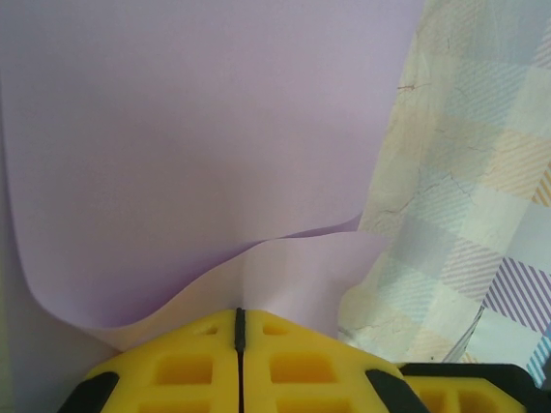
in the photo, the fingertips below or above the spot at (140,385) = above
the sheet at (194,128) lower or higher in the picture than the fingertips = higher
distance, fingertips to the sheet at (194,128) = 54 mm
